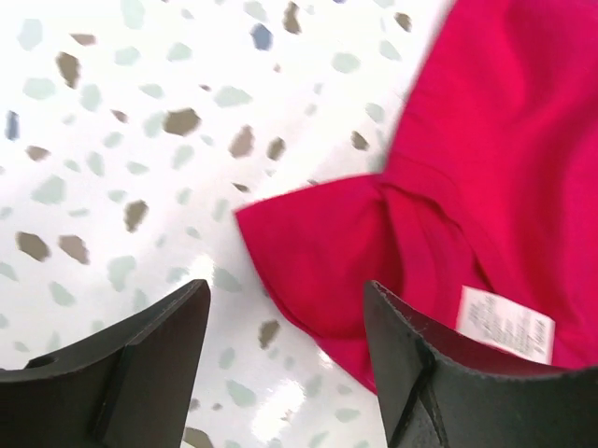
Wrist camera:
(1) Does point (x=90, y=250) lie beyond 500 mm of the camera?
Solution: no
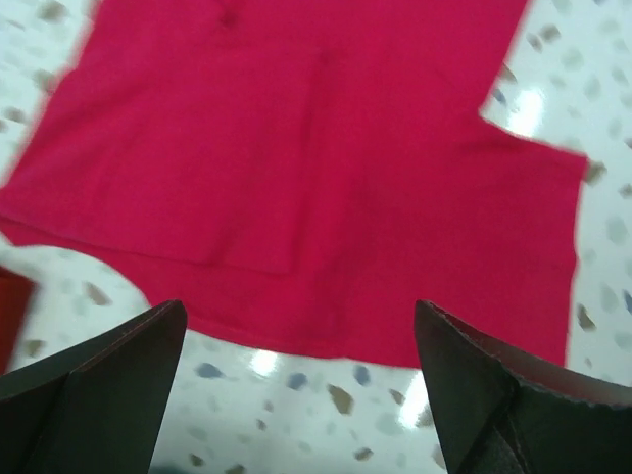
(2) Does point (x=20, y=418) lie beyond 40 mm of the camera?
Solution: yes
